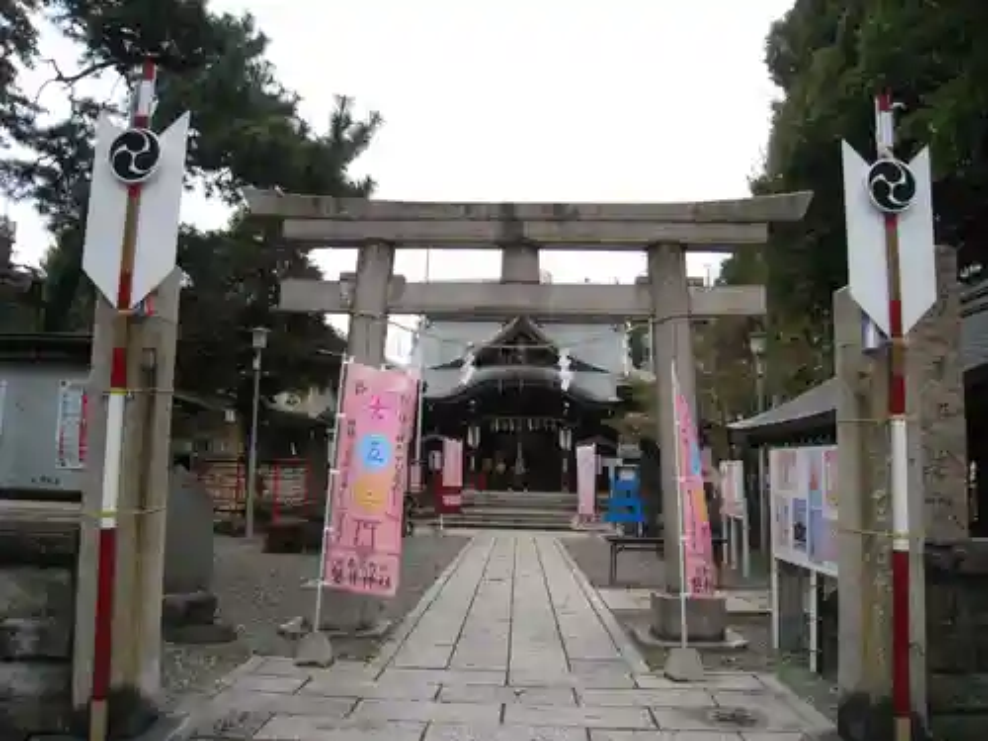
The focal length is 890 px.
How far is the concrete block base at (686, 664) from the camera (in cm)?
702.9
